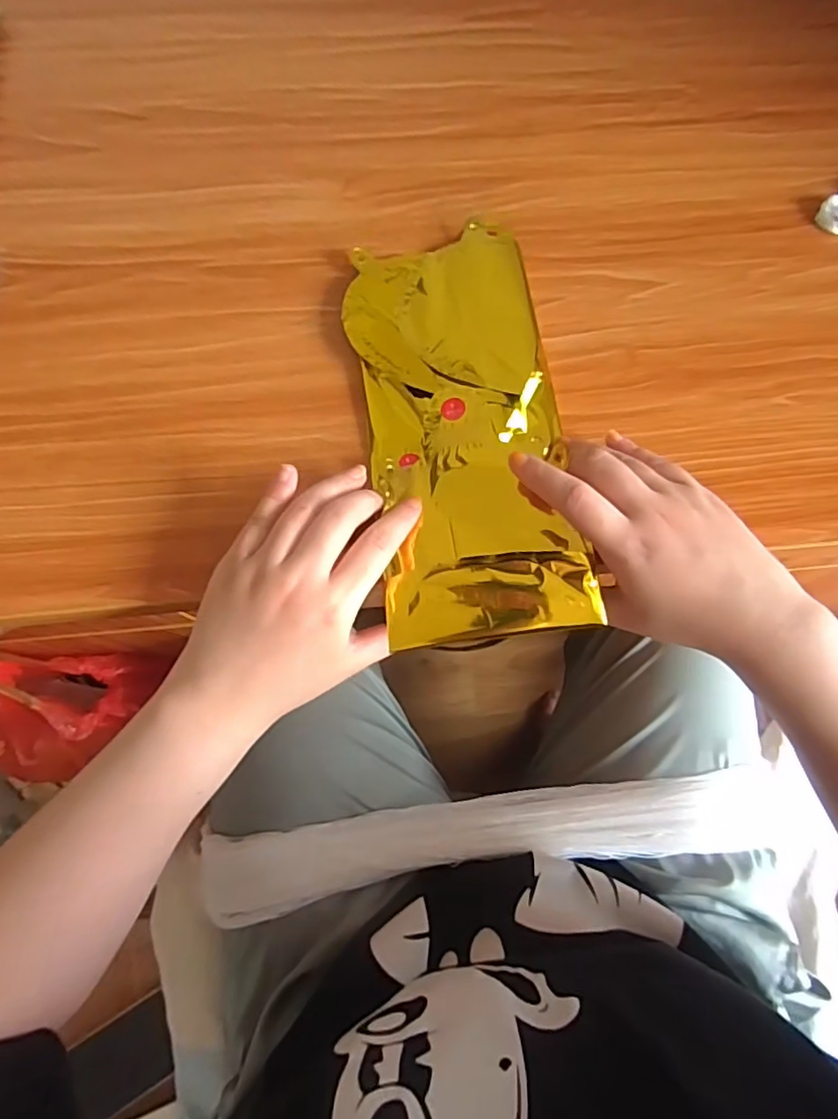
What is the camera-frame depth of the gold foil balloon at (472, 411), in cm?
36.6
